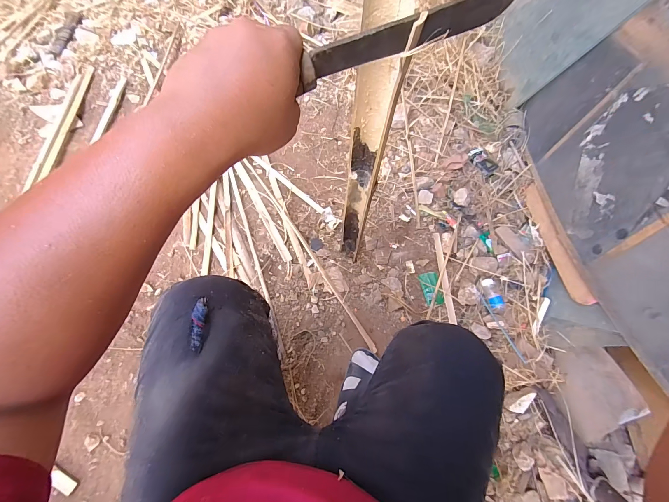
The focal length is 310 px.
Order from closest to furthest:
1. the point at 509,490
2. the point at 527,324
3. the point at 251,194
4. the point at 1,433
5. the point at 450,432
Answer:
1. the point at 1,433
2. the point at 450,432
3. the point at 509,490
4. the point at 527,324
5. the point at 251,194

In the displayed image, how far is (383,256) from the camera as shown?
95.4cm

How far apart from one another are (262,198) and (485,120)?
36.08 inches

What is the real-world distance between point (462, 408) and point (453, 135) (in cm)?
102.8

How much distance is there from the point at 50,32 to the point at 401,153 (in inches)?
61.87

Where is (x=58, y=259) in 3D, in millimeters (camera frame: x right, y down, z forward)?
(-147, 5, 163)

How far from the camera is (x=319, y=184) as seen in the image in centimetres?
107.4

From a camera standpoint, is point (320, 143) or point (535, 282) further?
point (320, 143)

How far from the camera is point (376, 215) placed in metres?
1.02

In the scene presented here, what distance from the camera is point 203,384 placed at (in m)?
0.40

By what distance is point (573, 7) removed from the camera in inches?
42.88

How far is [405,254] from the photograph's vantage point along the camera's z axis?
3.150ft

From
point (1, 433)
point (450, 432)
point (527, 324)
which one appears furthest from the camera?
point (527, 324)

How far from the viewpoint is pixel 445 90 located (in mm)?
1237

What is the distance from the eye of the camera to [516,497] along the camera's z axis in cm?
70.6

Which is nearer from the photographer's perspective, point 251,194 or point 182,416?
point 182,416

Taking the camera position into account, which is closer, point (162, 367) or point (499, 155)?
point (162, 367)

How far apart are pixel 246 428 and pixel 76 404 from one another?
622mm

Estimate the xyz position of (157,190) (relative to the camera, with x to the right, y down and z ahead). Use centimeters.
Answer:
(-10.2, -3.5, 17.7)

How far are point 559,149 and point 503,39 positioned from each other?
27.93 inches

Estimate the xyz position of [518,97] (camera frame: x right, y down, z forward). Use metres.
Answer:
(0.734, -0.615, 1.224)

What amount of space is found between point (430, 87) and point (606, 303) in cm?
97.8

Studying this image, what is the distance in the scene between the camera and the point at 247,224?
961mm
